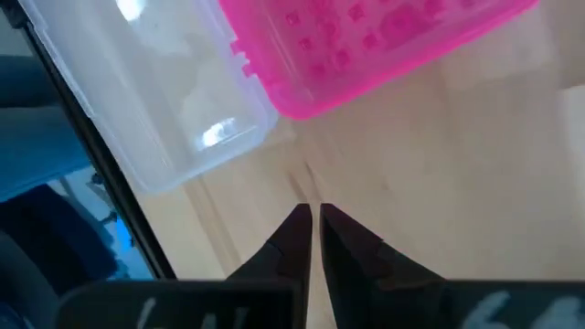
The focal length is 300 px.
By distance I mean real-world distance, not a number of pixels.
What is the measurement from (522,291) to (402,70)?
0.502 feet

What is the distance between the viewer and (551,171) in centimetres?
15.9

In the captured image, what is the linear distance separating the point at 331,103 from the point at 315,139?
0.100 ft

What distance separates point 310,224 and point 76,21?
27.9cm

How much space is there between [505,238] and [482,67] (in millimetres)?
104

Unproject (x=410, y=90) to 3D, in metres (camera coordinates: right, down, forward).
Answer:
(0.070, -0.042, 0.170)

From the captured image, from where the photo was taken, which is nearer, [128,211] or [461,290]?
[461,290]

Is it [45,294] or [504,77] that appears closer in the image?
[504,77]

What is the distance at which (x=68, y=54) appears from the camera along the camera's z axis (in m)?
0.259

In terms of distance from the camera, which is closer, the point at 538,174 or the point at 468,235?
the point at 538,174

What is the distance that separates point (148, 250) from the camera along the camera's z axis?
1.008 feet

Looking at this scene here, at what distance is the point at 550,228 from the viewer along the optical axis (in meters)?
0.168

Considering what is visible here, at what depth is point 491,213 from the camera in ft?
0.581

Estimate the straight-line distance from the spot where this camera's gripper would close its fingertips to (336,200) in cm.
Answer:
10.5

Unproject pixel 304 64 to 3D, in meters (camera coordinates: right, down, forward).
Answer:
(0.009, -0.062, 0.186)

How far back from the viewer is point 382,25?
0.163 m

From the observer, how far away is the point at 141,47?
228 millimetres

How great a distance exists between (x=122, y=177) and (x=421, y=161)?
10.68 inches

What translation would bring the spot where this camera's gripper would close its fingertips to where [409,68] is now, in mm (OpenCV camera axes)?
(57, -72, 56)

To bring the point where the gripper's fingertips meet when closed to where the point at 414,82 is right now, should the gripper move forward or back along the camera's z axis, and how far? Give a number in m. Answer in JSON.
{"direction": "forward", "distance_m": 0.059}

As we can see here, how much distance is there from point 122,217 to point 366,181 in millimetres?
251

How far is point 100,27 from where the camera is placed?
236 mm

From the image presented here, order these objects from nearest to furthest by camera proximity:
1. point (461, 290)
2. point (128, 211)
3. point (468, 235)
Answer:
point (461, 290) → point (468, 235) → point (128, 211)

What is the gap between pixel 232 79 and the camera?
8.23 inches

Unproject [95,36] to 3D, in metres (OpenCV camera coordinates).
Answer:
(-0.160, -0.105, 0.240)

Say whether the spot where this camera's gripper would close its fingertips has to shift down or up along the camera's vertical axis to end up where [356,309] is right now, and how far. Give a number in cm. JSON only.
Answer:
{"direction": "down", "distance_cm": 1.8}

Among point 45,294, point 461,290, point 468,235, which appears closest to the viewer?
point 461,290
